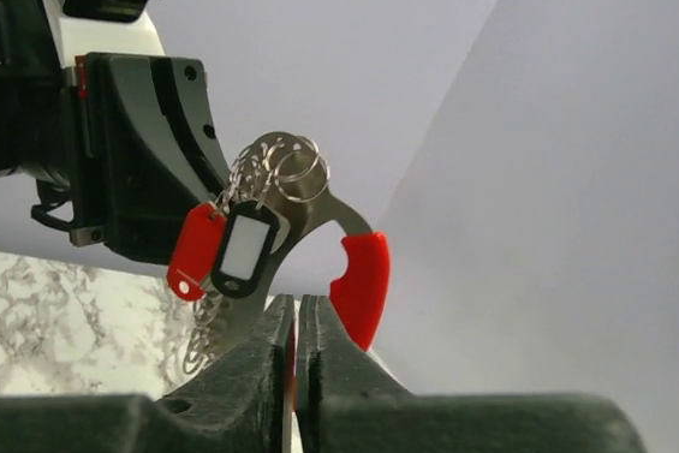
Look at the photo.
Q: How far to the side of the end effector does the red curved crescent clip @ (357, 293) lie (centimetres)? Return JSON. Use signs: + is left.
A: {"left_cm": -2.1}
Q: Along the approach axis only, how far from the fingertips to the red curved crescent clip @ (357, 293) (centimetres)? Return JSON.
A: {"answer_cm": 4.2}
